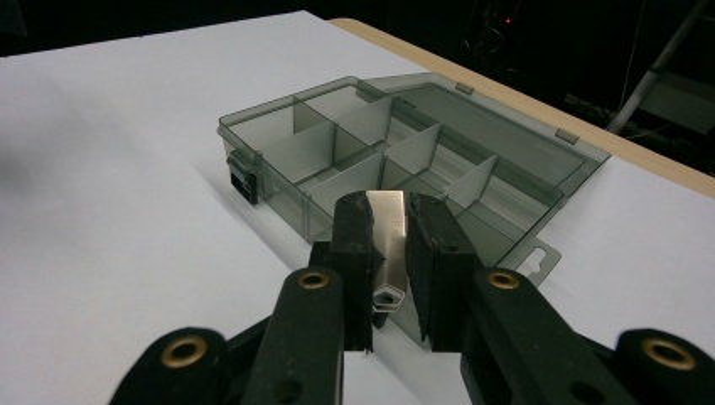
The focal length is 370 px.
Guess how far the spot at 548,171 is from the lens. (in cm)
30.5 centimetres
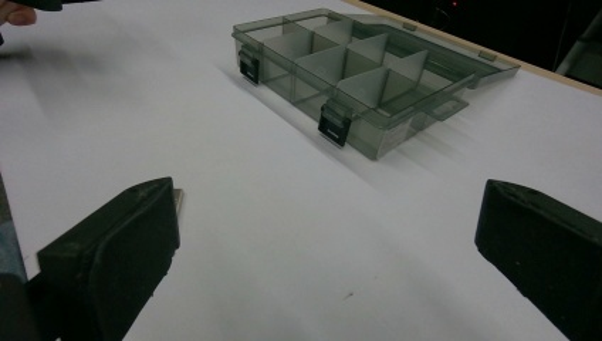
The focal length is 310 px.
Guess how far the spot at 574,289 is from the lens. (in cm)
6.4 centimetres
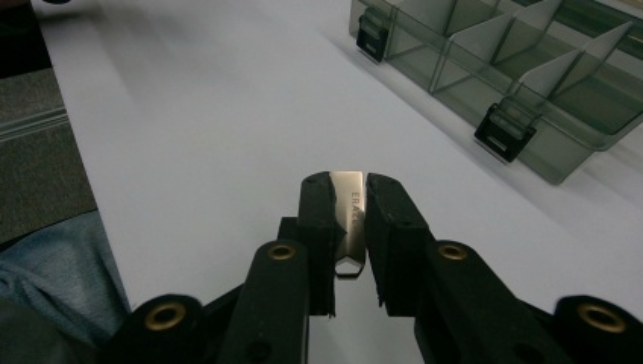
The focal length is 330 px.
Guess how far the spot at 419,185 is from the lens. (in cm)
18.0 centimetres
